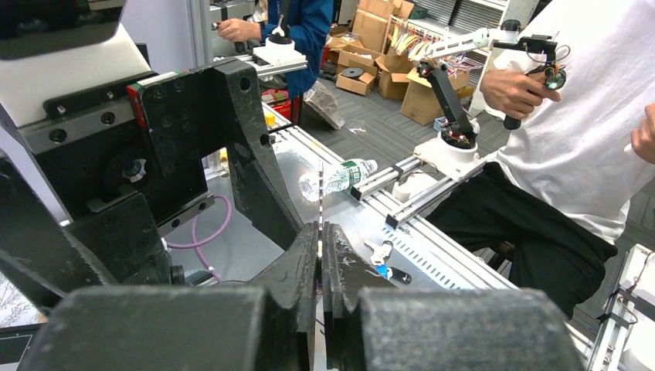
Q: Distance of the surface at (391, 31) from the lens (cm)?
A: 335.8
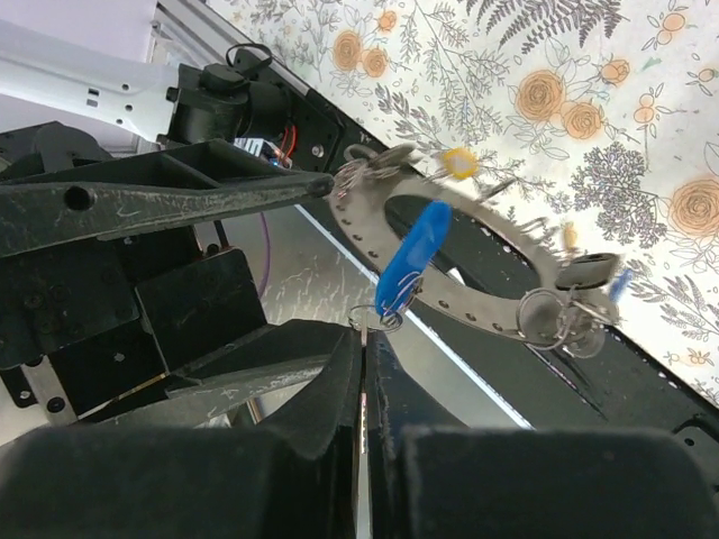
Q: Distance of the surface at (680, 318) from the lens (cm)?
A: 35.6
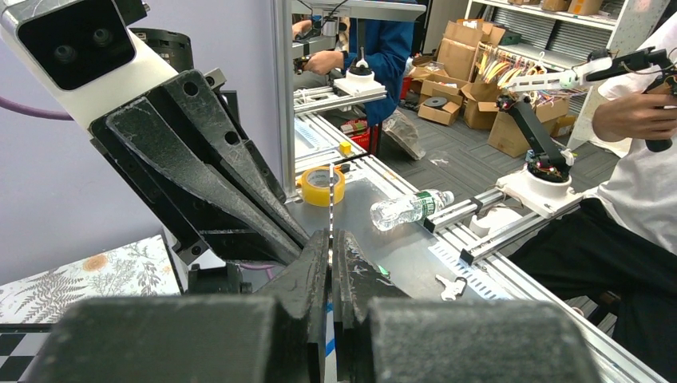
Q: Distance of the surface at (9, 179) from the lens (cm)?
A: 55.1
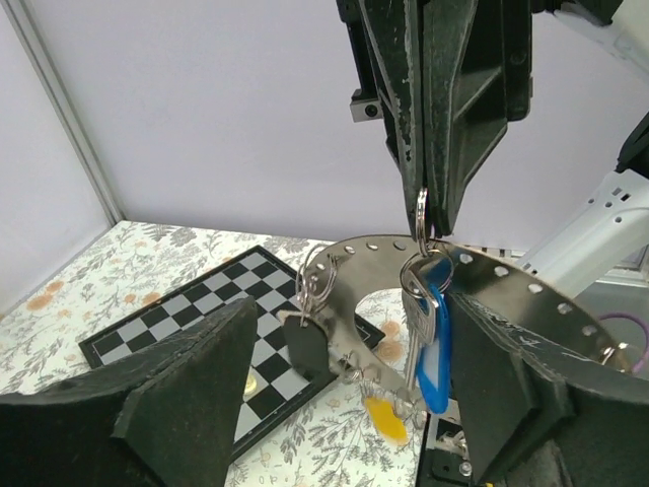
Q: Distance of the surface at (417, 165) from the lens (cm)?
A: 13.0
